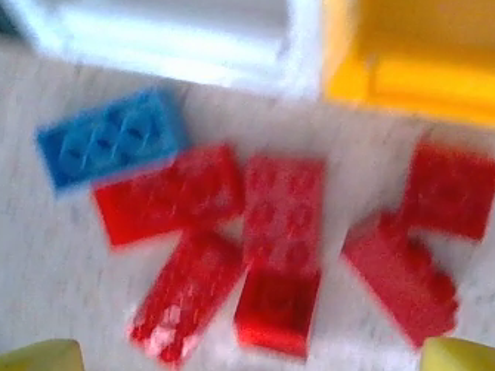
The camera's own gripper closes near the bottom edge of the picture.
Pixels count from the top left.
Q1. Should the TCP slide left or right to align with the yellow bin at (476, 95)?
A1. Right.

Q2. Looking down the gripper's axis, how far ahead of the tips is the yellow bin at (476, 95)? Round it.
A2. Approximately 0.11 metres.

